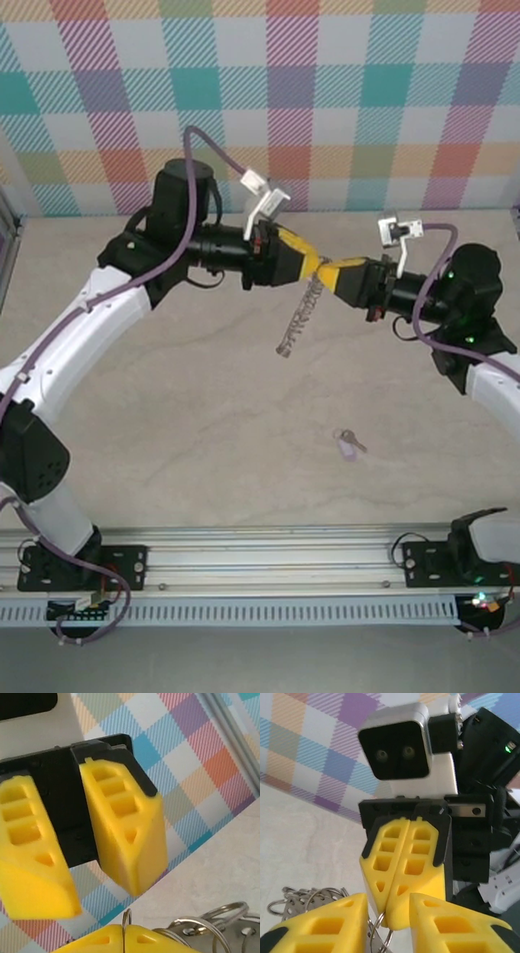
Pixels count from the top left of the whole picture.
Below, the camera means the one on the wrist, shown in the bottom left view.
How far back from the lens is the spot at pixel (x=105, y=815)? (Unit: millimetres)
I'd estimate 107 millimetres.
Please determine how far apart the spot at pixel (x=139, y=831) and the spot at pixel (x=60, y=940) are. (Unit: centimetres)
About 81.9 centimetres, straight-line.
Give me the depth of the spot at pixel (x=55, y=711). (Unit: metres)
The camera is 0.143 metres from the spot at pixel (x=55, y=711).
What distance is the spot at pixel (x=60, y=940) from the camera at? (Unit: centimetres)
Depth: 81.2 centimetres.
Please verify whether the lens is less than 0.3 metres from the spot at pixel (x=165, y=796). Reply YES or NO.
NO
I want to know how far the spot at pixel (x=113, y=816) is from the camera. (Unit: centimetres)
The spot at pixel (x=113, y=816) sits about 10.6 centimetres away.
